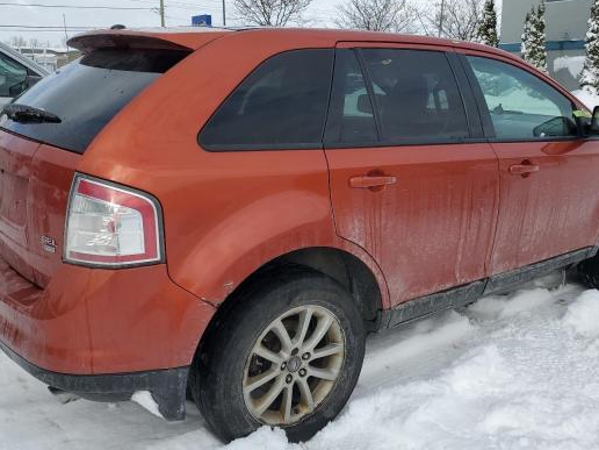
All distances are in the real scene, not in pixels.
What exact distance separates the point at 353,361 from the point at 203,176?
1.11 metres

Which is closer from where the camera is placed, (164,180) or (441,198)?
(164,180)

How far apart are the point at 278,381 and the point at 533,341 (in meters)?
1.71

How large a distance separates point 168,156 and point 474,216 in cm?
165

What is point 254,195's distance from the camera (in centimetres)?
229

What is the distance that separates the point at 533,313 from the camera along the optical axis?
390cm

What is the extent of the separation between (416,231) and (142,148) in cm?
133

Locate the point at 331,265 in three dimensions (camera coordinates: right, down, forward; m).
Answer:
(0.15, 0.19, 2.78)

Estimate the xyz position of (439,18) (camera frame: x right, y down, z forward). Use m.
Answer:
(8.92, -13.18, 38.06)

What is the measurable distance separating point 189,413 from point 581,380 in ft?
6.35

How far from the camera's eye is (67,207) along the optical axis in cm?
212

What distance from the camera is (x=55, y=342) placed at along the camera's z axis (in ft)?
7.02

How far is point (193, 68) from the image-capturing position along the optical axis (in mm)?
2317

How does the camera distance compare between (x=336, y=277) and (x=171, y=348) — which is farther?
(x=336, y=277)

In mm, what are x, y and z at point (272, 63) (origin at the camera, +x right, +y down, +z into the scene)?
(-112, -666, 2487)

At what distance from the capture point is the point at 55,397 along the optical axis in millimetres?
2918

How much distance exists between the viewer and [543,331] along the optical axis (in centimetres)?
358

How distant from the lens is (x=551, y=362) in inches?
127

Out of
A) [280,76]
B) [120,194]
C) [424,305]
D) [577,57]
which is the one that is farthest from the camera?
[577,57]

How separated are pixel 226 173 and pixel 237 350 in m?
0.66

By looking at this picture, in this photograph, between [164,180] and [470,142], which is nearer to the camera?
[164,180]

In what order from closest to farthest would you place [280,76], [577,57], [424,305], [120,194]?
[120,194] < [280,76] < [424,305] < [577,57]

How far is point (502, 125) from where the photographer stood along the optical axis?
3337mm
